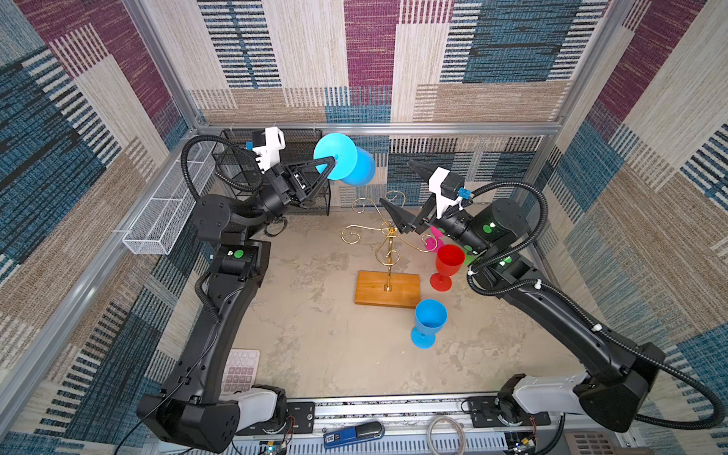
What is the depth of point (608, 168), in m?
0.780
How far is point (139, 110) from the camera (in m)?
0.726
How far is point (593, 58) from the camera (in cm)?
79.9
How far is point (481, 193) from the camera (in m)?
0.443
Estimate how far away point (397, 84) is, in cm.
86.8
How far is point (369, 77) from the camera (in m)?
0.848
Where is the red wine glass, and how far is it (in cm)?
(449, 262), 85.4 cm
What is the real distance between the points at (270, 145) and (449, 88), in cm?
65.0
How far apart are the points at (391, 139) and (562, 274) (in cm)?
76.2
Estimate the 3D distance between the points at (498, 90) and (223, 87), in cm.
83.6
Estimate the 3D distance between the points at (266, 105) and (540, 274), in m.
0.885
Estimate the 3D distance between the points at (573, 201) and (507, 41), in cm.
52.2
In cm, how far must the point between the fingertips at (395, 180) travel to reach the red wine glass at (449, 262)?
40.7
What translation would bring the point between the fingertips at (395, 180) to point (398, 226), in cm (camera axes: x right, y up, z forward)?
0.6, -8.7, -0.1
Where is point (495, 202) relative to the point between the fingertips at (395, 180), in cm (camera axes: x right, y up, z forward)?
14.8, -5.3, -9.3
